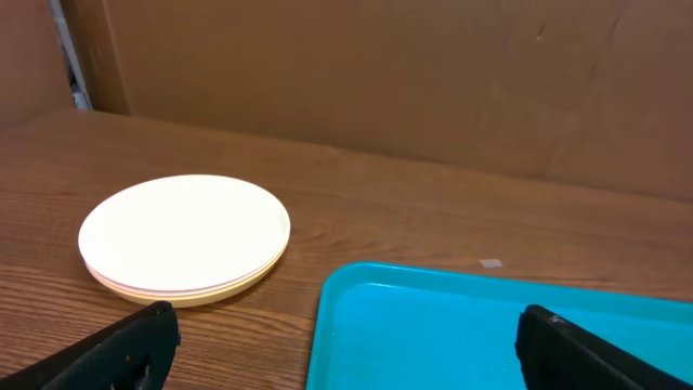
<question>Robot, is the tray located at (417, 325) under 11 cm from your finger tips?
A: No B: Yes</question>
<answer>A</answer>
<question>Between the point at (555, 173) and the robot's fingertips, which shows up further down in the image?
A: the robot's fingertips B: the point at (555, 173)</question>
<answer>A</answer>
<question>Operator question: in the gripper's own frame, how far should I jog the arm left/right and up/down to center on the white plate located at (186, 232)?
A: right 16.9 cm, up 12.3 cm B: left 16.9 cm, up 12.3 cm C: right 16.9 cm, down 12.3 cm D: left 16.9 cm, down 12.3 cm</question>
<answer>D</answer>
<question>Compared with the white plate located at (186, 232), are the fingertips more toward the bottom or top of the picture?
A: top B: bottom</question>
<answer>B</answer>
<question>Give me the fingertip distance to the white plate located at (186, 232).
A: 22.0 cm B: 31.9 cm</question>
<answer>B</answer>
